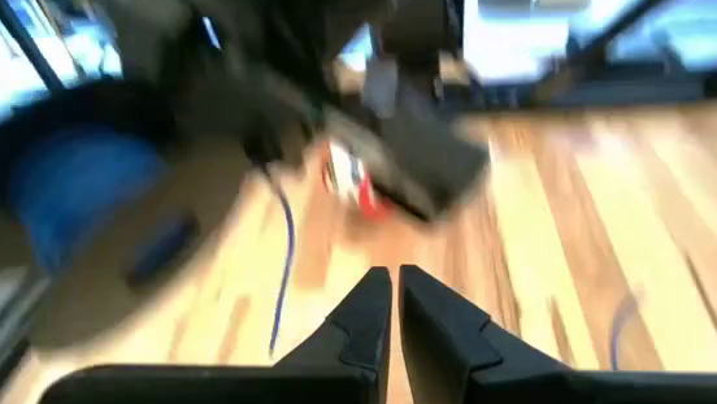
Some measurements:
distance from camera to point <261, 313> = 381 millimeters
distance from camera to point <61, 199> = 95 millimeters
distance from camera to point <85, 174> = 100 millimeters
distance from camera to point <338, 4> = 135 millimeters
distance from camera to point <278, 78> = 135 millimeters
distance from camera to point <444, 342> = 65 millimeters
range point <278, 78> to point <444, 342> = 101 millimeters
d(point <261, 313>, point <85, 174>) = 302 millimeters
